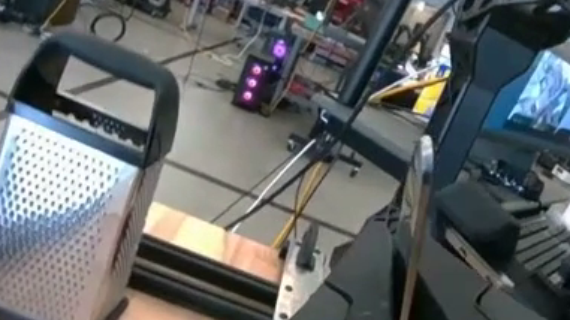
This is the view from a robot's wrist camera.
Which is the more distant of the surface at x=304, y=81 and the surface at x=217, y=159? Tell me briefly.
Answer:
The more distant is the surface at x=304, y=81.
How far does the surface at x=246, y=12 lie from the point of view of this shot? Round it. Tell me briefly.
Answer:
Estimated at 5.0 m.
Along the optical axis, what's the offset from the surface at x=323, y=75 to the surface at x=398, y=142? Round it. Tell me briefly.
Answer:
My estimate is -3.6 m.
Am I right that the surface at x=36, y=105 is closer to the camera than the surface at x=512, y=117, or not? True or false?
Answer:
True
